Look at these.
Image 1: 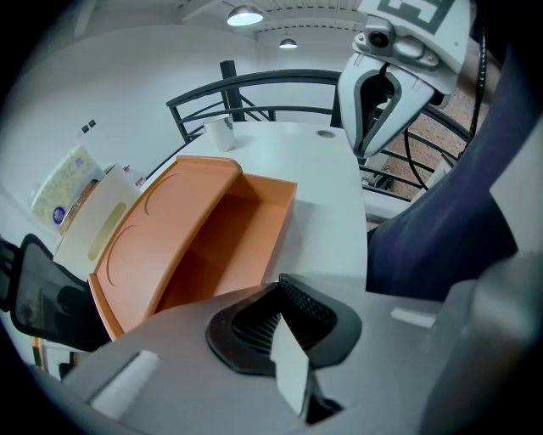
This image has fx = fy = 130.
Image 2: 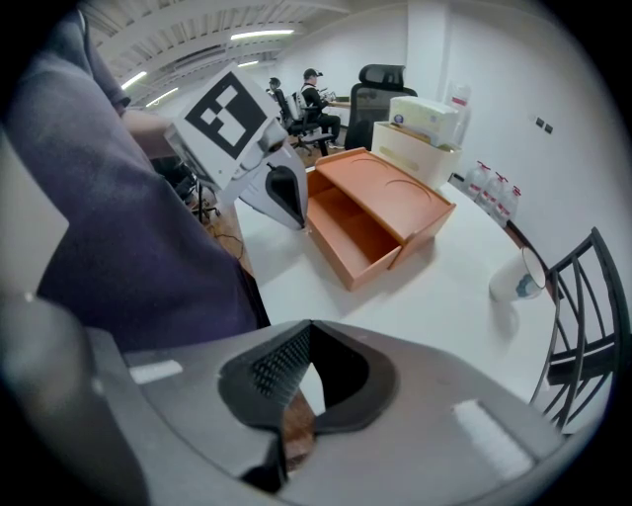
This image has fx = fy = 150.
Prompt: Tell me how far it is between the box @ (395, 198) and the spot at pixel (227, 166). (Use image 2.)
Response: They're about 21.0 cm apart.

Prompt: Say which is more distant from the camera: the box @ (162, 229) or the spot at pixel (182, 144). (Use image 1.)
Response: The spot at pixel (182, 144) is further.

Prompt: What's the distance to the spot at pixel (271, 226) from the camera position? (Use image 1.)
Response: 16.5 cm from the camera.

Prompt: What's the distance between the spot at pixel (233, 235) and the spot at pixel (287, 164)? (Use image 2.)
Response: I get 137.2 cm.

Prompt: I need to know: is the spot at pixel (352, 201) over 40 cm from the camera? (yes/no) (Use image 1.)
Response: no

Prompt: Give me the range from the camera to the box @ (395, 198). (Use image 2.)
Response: Maybe 19.7 cm.

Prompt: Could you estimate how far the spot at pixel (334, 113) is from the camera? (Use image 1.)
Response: Roughly 45.6 cm.

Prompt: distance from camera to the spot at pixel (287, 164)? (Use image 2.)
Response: Roughly 15.3 cm.

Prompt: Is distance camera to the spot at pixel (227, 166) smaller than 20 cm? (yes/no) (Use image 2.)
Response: yes

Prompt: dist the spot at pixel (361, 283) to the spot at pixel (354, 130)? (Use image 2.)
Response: The distance is about 107.7 cm.

